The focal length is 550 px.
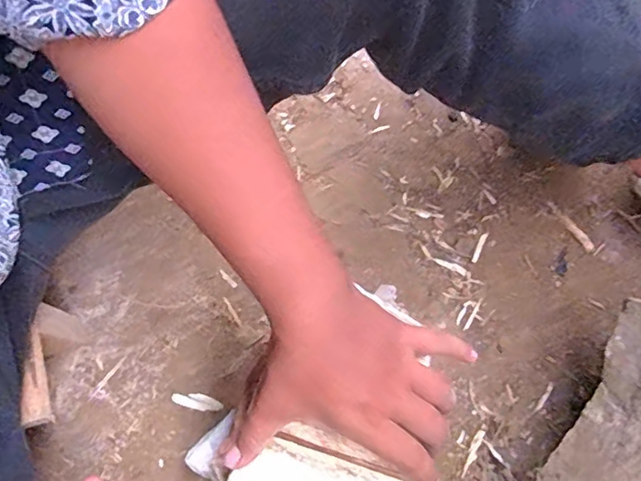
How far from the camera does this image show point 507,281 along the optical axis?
23.06 inches

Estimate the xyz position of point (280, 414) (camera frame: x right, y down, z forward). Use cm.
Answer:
(-2.7, 11.7, 37.1)

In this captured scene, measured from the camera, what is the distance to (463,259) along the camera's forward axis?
0.59m

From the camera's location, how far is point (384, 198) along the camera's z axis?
23.83 inches

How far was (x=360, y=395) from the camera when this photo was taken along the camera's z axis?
0.37 meters

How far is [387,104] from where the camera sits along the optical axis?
0.63m

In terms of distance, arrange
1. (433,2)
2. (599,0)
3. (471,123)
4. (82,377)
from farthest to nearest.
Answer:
(471,123) > (82,377) > (599,0) > (433,2)

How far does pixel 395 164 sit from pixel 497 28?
278mm

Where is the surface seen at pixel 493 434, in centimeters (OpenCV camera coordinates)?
(17.0, 19.1, 54.2)

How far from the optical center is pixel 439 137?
2.048ft

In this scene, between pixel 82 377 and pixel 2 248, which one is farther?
pixel 82 377

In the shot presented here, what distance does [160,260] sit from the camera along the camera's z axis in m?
0.58

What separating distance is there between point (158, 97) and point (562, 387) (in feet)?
1.59

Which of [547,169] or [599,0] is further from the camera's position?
[547,169]

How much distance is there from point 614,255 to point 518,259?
0.336 feet

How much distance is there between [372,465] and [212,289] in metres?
0.26

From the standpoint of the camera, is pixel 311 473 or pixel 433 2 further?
pixel 311 473

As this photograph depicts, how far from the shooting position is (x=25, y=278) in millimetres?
380

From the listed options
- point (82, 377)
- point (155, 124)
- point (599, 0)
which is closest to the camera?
point (155, 124)

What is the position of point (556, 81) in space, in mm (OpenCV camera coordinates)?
(168, -113, 394)

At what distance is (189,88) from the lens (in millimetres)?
270

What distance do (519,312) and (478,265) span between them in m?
0.06

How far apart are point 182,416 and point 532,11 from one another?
46.1 centimetres
